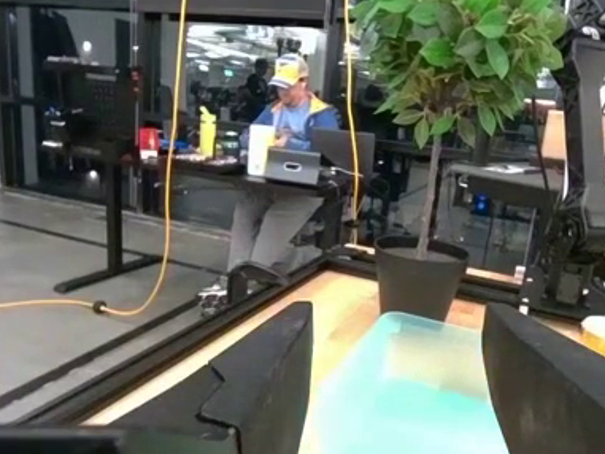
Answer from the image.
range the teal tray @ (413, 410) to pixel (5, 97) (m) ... 5.46
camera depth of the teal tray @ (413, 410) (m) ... 0.45
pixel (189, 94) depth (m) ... 4.21
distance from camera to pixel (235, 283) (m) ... 0.72
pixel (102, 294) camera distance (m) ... 2.93
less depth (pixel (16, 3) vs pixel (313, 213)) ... pixel (313, 213)
